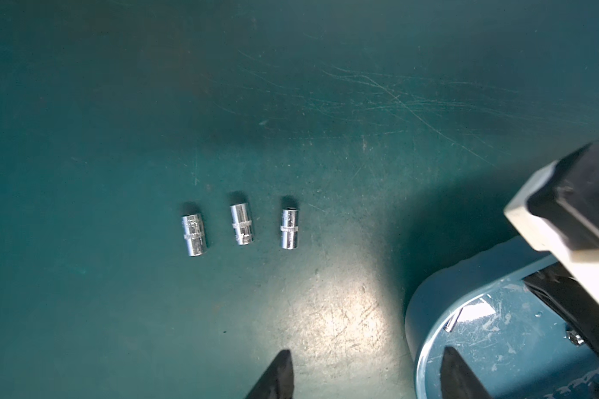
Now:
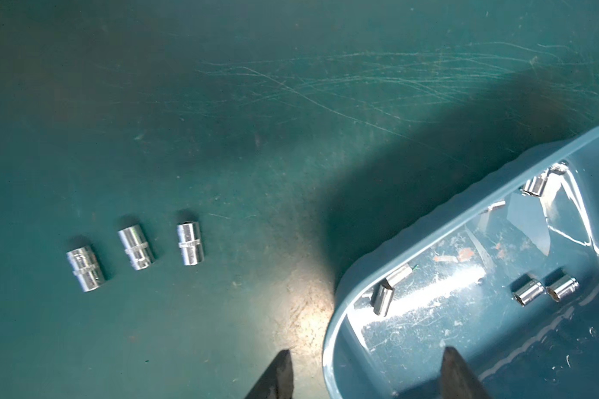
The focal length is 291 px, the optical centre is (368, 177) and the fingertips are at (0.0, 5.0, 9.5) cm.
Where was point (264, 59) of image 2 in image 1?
[385, 73]
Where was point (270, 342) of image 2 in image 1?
[338, 336]
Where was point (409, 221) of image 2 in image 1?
[486, 245]
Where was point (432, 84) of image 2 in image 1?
[527, 121]
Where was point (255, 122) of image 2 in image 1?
[366, 127]
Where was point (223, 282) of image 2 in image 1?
[308, 271]
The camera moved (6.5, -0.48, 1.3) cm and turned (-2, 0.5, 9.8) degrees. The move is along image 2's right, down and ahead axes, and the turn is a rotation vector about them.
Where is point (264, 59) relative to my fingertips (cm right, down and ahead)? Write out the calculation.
In image 1: (385, 73)
Lens distortion: small
Corrected for the turn = (385, 73) rotated by (2, -0.5, -9.8) degrees = (364, 60)
Disparity in x = 364 - 264 = 100 px
Pixels from centre = 364 - 368 = -4 px
Depth = (focal length * move right - pixels from centre * move ahead) / disparity = (291 * 6.5 - (-4) * 1.3) / 100 = (1891.5 - (-5.2)) / 100 = 1896.7 / 100 = 19.0 cm
Right of the camera ~ -6.8 cm
Down from the camera ~ -7.3 cm
From the fingertips = (right, down, depth) - fingertips = (-6.8, -7.3, 19.0) - (0.0, 5.0, 9.5) = (-6.8, -12.3, 9.5) cm
If I closed now, would that point be between the fingertips? no
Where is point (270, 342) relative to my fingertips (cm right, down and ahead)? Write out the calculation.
In image 1: (338, 336)
Lens distortion: small
Corrected for the turn = (338, 336) rotated by (2, -0.5, -9.8) degrees = (362, 326)
Disparity in x = 362 - 270 = 92 px
Pixels from centre = 362 - 368 = -6 px
Depth = (focal length * move right - pixels from centre * move ahead) / disparity = (291 * 6.5 - (-6) * 1.3) / 92 = (1891.5 - (-7.8)) / 92 = 1899.3 / 92 = 20.6 cm
Right of the camera ~ -6.9 cm
Down from the camera ~ 10.8 cm
From the fingertips = (right, down, depth) - fingertips = (-6.9, 10.8, 20.6) - (0.0, 5.0, 9.5) = (-6.9, 5.8, 11.1) cm
If I closed now, would that point be between the fingertips? no
